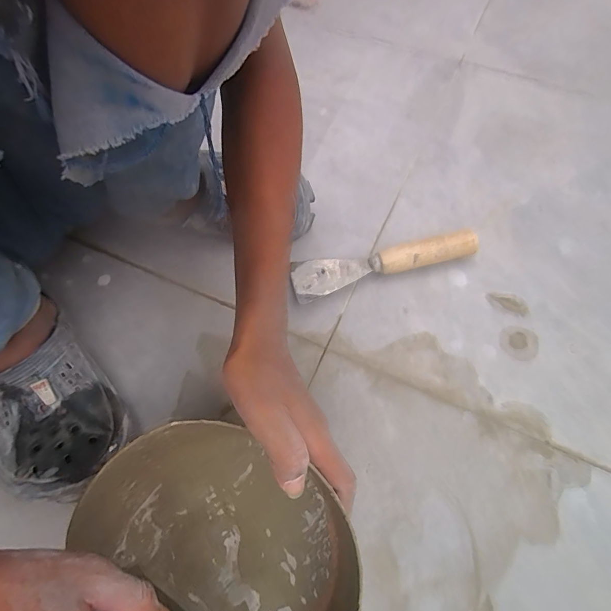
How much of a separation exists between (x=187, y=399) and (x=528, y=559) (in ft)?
1.107

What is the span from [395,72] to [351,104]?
12.2cm

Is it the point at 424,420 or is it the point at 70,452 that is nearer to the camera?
the point at 70,452

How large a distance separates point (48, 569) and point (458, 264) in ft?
1.513

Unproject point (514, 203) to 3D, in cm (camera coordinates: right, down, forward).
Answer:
(28.2, -13.6, 50.4)

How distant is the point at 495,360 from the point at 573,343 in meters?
0.095

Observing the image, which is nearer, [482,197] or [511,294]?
[511,294]

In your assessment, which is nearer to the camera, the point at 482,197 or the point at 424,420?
the point at 424,420

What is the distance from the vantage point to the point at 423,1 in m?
0.734

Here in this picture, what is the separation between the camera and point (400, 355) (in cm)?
39.8

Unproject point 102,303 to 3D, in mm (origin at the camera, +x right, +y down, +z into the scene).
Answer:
(-234, -1, 419)

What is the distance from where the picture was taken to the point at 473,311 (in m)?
0.428

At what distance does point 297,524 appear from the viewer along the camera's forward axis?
27.4 centimetres

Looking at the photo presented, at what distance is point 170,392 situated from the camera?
370 millimetres

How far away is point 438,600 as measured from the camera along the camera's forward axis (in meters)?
0.293

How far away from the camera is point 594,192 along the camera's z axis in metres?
0.531

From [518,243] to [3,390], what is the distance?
580 mm

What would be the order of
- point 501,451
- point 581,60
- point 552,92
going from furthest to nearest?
point 581,60, point 552,92, point 501,451

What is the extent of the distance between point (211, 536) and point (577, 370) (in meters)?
0.395

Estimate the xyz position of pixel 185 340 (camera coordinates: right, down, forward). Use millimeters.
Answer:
(-133, 40, 400)

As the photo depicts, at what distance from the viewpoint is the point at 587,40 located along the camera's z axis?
77.2 cm

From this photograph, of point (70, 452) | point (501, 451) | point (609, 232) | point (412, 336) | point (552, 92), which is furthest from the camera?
point (552, 92)

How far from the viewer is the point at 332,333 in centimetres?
41.2
